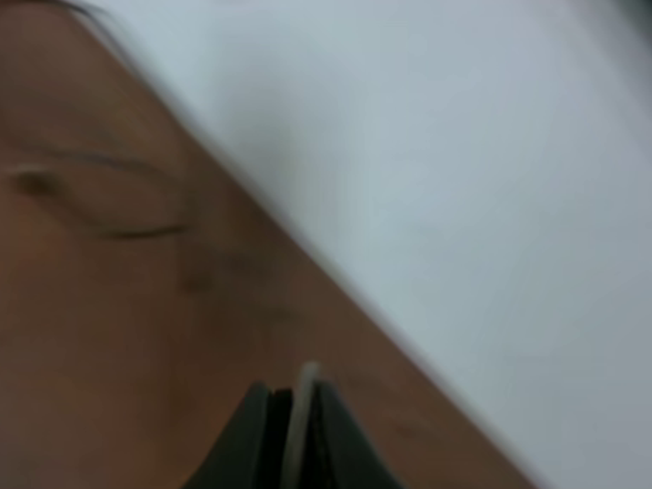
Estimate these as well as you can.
**Question:** What's the z-distance of point column 645, row 321 from the camera? Round it.
**Answer:** 16 in.

**Question:** Please determine whether point column 33, row 43 is closer to the camera than point column 86, row 382. Reply YES or NO.
**Answer:** NO.

**Question:** Point column 645, row 321 is how far from point column 347, row 318? Round it.
**Answer:** 12 in.

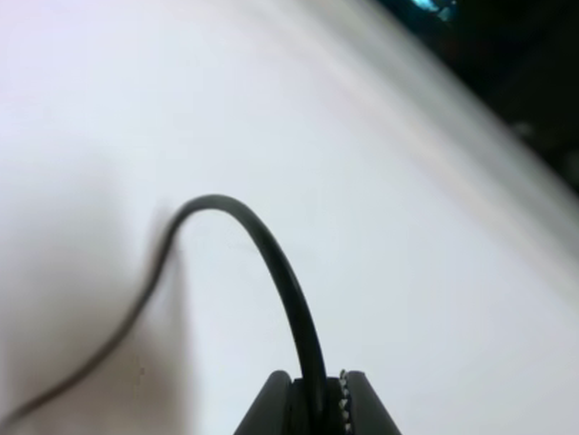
**Question:** What's the z-distance of point column 122, row 213 from the camera? Round it.
**Answer:** 8 in.

**Question:** Please determine whether point column 380, row 322 is closer to the camera than point column 335, row 136. Reply YES or NO.
**Answer:** NO.

**Question:** Point column 122, row 213 is how far from point column 535, row 409? Round it.
**Answer:** 9 in.

